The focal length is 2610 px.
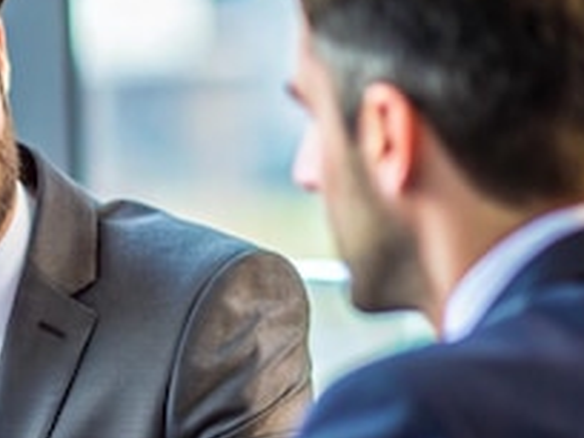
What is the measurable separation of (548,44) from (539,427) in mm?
263

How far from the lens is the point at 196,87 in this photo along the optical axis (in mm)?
4920

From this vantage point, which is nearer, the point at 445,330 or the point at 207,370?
the point at 445,330

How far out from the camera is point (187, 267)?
2.70 meters

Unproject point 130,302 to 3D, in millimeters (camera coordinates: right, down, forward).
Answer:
(-167, 86, 2688)

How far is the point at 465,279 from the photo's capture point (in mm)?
1721

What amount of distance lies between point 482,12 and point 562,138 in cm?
10

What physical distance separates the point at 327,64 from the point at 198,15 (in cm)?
319

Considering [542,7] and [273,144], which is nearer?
[542,7]

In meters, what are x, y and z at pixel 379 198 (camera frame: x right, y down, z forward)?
(0.06, -0.01, 1.74)

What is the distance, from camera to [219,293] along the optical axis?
8.76 ft

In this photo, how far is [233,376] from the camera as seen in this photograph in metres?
2.63

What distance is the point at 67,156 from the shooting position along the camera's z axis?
4649 mm

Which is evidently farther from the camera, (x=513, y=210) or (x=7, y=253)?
(x=7, y=253)

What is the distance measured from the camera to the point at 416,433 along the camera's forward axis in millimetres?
1546

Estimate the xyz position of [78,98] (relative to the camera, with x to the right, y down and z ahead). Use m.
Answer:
(-0.39, -0.22, 4.72)

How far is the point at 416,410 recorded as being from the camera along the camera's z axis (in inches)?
61.1

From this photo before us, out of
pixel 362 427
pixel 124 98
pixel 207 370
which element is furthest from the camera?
pixel 124 98

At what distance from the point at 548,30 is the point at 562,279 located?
0.52ft

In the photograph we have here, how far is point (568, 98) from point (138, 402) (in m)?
1.03

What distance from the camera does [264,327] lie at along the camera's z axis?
268 cm

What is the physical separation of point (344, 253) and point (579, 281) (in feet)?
0.59

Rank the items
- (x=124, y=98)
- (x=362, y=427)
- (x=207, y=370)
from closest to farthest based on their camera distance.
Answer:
(x=362, y=427) → (x=207, y=370) → (x=124, y=98)
